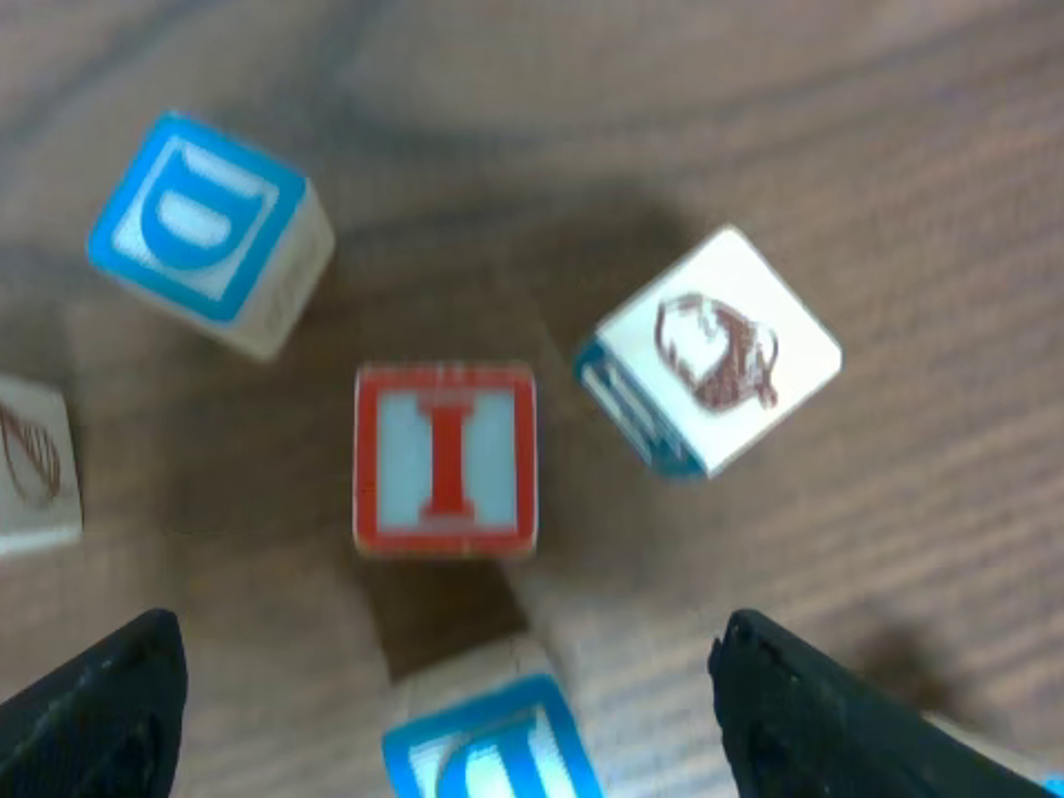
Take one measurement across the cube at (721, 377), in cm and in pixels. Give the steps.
True size ≈ 3.0 cm
Edge pixels: (646, 287), (765, 430)
Size in pixels = √((765 - 646)² + (430 - 287)²) = 186 px
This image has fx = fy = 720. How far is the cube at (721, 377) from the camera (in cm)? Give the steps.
Distance = focal length × true size / size in pixels = 720 × 3.0 / 186 = 11.6 cm
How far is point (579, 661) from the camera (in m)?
0.14
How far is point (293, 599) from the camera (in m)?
0.14
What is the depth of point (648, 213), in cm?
15.4
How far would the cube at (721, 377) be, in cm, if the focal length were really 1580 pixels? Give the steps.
Distance = focal length × true size / size in pixels = 1580 × 3.0 / 186 = 25.5 cm
